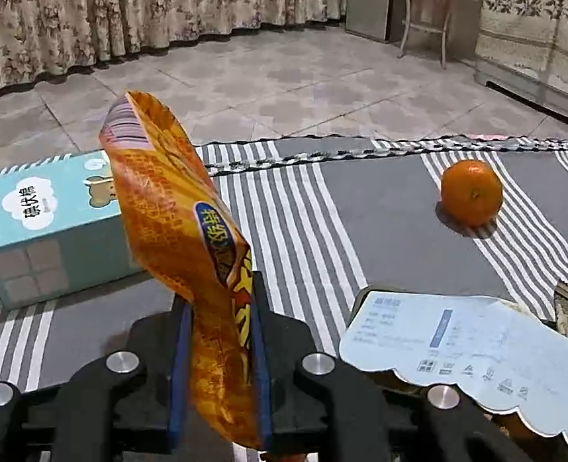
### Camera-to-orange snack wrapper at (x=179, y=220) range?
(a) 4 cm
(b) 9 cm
(b)

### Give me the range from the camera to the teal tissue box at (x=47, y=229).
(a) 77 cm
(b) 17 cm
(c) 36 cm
(b)

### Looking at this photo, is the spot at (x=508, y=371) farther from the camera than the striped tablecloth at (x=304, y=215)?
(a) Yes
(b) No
(b)

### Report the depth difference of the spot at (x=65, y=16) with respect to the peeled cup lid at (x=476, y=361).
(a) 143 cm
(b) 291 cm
(a)

